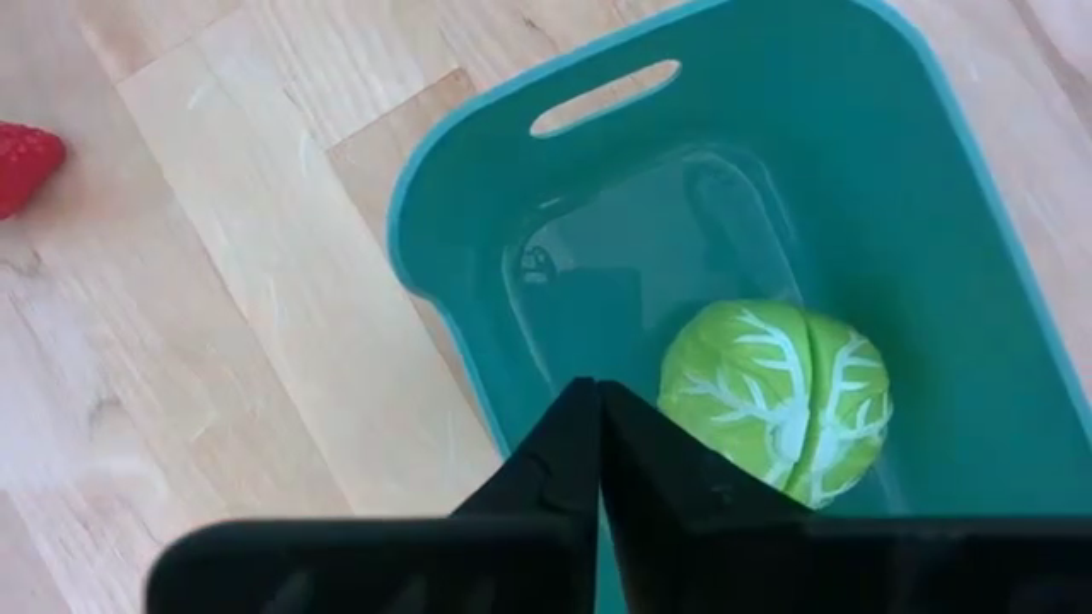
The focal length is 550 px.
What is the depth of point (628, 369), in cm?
15.7
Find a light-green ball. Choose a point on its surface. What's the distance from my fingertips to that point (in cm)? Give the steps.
Where the fingertips would meet: pixel (601, 409), depth ≈ 11.0 cm
Light-green ball: pixel (780, 399), depth ≈ 11.3 cm
Forward = object depth − fingertip depth = 11.3 − 11.0 = 0.3 cm
Right of the fingertips ≈ 3.7 cm
Down from the fingertips ≈ -0.1 cm
Distance = √(forward² + right² + down²) = √(0.3² + 3.7² + (-0.1)²) = 3.7 cm
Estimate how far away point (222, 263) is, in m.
0.17
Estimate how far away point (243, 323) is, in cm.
16.6
